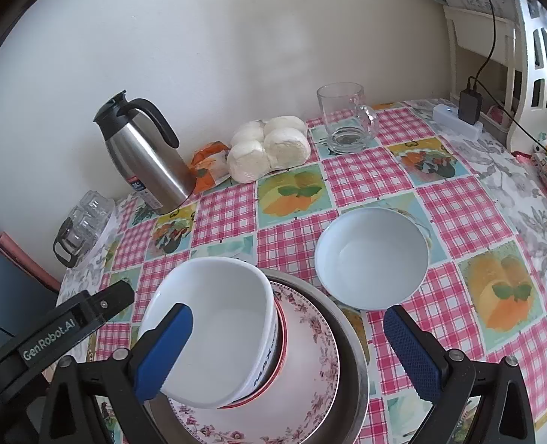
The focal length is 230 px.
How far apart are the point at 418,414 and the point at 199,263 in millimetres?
253

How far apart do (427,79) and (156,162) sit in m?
0.701

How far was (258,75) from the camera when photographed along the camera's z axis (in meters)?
0.461

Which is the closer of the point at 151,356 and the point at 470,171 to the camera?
the point at 151,356

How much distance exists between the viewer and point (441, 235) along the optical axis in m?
0.236

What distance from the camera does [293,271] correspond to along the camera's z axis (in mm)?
282

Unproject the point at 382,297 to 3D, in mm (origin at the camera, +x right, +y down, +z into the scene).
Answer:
(104, 72, 195)

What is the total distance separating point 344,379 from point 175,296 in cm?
15.6

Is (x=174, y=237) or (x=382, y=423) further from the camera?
(x=174, y=237)

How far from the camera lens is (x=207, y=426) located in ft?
0.490

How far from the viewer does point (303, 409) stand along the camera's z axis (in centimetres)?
15.1

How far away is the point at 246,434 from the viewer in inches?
5.64

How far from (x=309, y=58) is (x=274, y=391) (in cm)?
60.4

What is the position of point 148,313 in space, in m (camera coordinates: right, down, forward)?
(-0.103, 0.072, 0.156)

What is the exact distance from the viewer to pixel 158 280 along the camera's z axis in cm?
35.8

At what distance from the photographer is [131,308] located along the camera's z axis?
1.110ft

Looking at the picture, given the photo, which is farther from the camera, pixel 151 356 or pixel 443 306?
pixel 443 306

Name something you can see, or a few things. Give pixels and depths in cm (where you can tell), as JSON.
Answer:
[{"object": "tilted white bowl", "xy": [222, 311], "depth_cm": 17.9}, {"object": "steel basin", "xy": [351, 335], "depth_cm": 16.2}, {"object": "glass mug", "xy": [346, 120]}, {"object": "red-rimmed bowl", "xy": [279, 352]}, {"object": "floral plate", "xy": [314, 348], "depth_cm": 18.5}, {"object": "power strip", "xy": [458, 120], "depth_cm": 32.0}]
